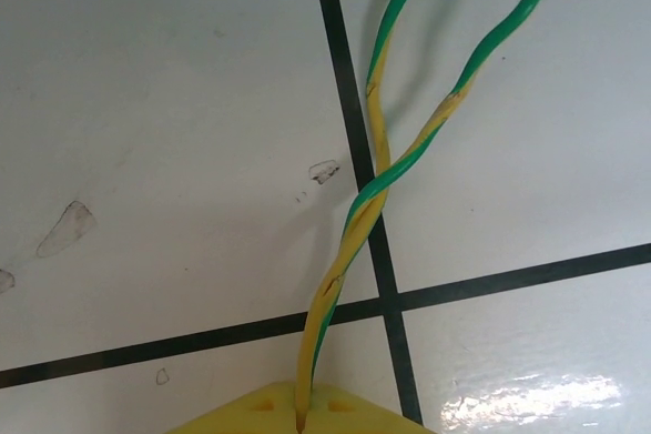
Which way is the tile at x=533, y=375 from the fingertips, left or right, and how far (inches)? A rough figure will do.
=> Taken left-right from the claw, the tile at x=533, y=375 is located 2 in to the right.
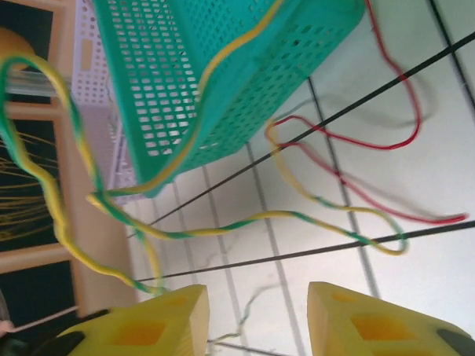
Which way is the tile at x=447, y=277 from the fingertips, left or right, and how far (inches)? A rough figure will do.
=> Taken left-right from the claw, the tile at x=447, y=277 is located 5 in to the right.
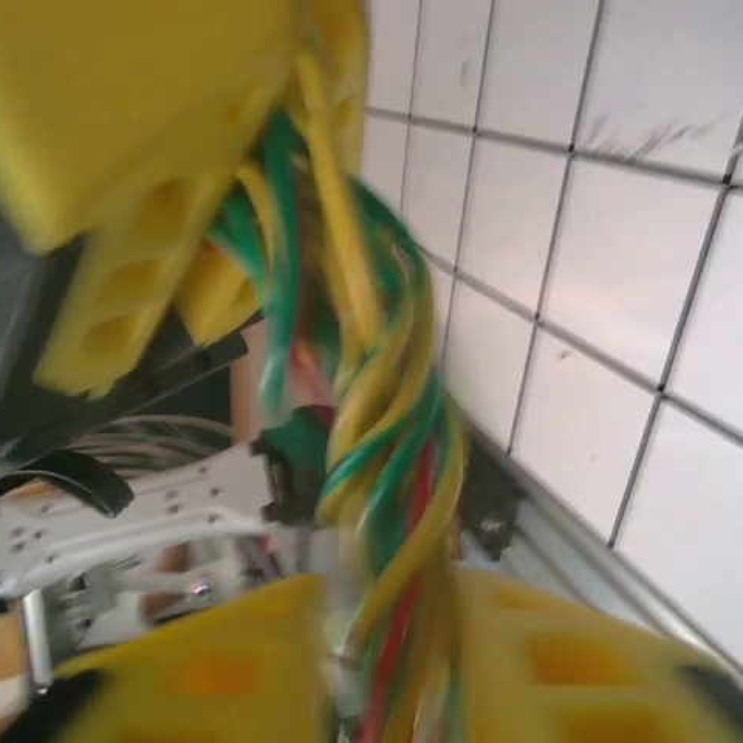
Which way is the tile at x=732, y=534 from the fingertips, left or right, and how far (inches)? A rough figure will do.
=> Taken left-right from the claw, the tile at x=732, y=534 is located 6 in to the right.
